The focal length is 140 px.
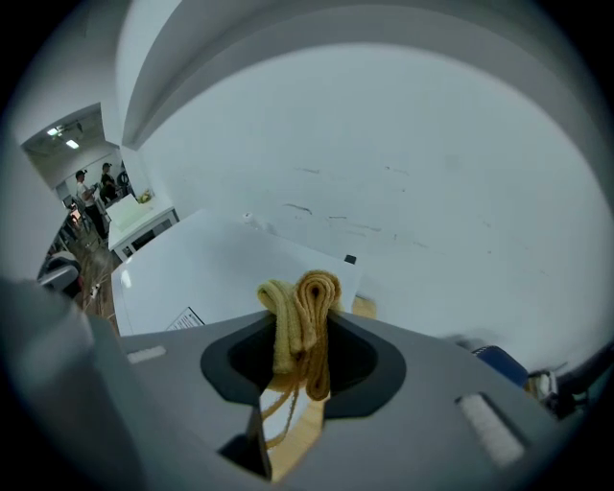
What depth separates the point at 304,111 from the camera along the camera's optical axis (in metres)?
0.23

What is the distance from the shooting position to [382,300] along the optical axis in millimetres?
398

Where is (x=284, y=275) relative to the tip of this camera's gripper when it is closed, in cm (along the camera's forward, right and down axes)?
(8.9, -2.5, -0.6)

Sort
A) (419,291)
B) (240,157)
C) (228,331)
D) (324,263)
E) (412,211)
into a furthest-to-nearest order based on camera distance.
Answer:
(240,157) → (419,291) → (412,211) → (324,263) → (228,331)

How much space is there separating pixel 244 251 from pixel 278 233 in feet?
0.75

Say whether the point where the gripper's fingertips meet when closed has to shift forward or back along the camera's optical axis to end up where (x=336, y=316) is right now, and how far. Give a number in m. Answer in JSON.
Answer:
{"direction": "back", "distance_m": 0.022}

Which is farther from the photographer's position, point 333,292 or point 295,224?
point 295,224

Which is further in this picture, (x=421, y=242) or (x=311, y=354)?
(x=421, y=242)

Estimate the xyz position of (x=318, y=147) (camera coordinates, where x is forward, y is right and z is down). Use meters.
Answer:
(0.259, 0.022, -0.189)

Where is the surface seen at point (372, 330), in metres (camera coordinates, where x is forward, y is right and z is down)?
(0.067, 0.035, 0.048)

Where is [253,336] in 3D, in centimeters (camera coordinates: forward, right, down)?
(6.3, -2.7, 4.8)

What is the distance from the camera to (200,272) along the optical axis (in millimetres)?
194

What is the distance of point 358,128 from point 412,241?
0.25 meters

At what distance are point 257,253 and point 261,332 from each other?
17.1 centimetres

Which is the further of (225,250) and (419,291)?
(419,291)

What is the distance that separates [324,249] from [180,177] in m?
0.85

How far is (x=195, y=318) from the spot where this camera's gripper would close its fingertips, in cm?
14.1

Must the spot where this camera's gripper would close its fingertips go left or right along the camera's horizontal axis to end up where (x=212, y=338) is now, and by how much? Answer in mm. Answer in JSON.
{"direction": "left", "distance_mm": 38}

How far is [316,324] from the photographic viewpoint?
0.09 m

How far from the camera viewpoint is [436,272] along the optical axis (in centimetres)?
27.3

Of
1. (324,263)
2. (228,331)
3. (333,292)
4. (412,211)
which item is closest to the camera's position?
(228,331)

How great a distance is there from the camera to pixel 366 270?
36.9 cm

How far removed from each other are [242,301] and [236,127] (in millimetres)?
425

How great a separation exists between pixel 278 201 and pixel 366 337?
373 millimetres

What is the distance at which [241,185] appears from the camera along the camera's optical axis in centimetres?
41.7

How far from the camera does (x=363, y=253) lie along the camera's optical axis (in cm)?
34.6

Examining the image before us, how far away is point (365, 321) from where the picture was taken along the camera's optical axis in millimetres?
77
